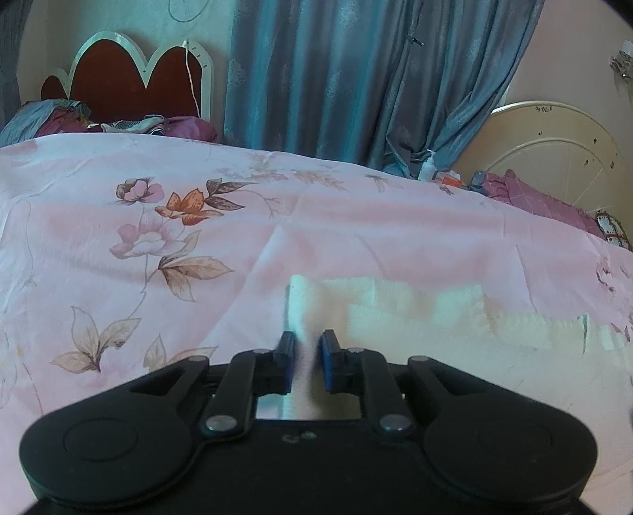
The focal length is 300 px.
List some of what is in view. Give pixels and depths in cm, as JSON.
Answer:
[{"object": "pink floral sheet", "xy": [158, 237], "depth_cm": 20.0}]

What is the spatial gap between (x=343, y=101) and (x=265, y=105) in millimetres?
355

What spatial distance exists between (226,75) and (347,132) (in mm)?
648

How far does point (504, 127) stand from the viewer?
115.0cm

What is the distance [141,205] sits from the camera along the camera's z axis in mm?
221

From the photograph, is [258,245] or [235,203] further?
[235,203]

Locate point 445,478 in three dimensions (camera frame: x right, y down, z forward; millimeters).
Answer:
(25, 39, 40)

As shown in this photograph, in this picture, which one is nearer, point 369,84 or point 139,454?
point 139,454

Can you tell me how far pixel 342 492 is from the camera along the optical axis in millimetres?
41

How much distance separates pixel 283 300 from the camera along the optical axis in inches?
7.13

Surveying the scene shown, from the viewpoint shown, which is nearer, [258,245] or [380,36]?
[258,245]

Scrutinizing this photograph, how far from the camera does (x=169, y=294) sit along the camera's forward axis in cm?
17.2

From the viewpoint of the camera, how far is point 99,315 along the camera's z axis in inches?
5.89

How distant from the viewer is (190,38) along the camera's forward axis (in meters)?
1.03

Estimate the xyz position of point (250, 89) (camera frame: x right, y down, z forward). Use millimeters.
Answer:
(-278, -816, 1158)

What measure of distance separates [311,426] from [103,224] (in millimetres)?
231

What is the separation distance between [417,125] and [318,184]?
3.989 ft

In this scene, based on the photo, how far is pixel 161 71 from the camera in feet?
3.62
